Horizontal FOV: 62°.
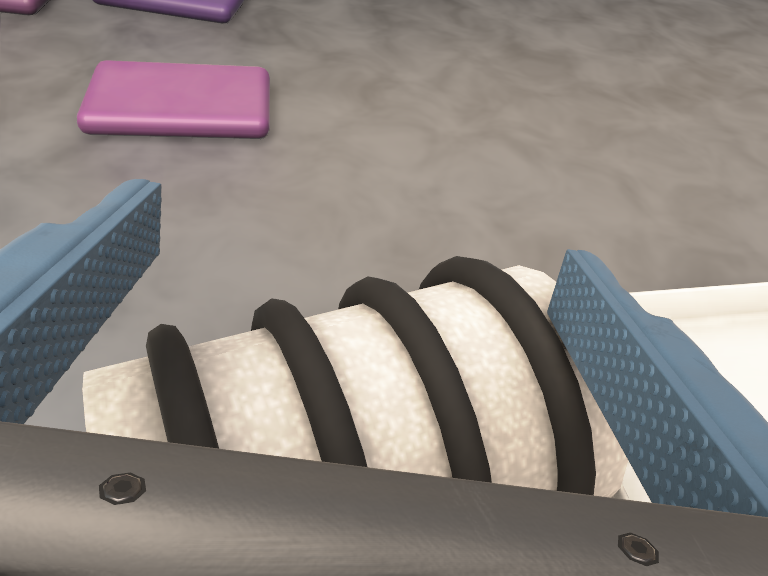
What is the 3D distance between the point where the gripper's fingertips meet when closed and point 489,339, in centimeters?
5.0

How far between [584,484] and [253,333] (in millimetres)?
116

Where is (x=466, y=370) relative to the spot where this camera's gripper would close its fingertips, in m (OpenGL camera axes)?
(0.032, -0.038, 0.008)

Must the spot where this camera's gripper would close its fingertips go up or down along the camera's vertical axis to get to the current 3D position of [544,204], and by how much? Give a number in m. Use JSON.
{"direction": "up", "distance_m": 0.046}

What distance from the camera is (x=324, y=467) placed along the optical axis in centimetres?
7.8

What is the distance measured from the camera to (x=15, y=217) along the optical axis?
380 mm

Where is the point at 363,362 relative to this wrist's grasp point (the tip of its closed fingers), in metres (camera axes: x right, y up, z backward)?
(0.000, -0.035, 0.012)

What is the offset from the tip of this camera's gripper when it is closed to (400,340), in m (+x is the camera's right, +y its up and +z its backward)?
(0.012, -0.029, 0.004)

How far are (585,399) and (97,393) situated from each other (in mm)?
149

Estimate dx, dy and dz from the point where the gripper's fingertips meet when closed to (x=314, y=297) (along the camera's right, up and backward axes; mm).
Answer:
(-33, -17, -152)

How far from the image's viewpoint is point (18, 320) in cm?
11.6

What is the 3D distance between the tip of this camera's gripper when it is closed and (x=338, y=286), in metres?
0.162

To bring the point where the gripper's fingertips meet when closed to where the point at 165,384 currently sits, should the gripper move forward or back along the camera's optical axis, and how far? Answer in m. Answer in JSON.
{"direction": "back", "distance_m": 0.033}

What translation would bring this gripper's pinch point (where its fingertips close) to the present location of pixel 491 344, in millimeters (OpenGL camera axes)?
(41, -30, 0)

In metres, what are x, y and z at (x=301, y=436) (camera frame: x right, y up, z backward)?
(-0.023, -0.041, -0.179)

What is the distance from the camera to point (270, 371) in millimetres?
190

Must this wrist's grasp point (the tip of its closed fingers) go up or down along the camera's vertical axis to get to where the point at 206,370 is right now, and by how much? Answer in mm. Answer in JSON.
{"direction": "down", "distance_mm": 36}

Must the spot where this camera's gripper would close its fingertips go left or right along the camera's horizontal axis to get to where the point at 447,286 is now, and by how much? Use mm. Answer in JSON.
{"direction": "right", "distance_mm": 30}

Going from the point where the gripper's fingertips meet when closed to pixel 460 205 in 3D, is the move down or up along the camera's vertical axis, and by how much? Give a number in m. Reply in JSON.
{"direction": "up", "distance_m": 0.044}

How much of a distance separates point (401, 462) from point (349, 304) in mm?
76
